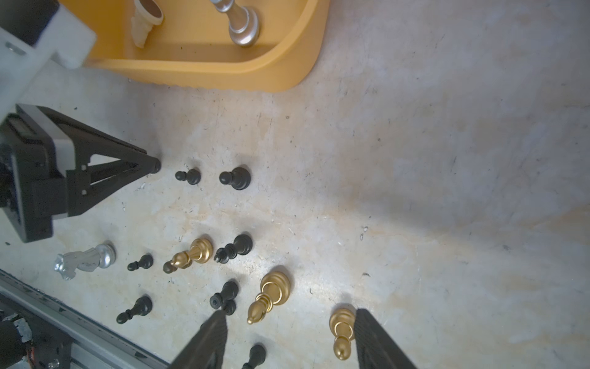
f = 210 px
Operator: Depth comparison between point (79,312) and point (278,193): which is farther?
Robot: point (79,312)
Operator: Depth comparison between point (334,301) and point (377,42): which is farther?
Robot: point (334,301)
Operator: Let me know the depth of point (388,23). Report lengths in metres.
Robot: 0.160 meters
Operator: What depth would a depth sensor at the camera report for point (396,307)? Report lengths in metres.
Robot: 0.172 meters
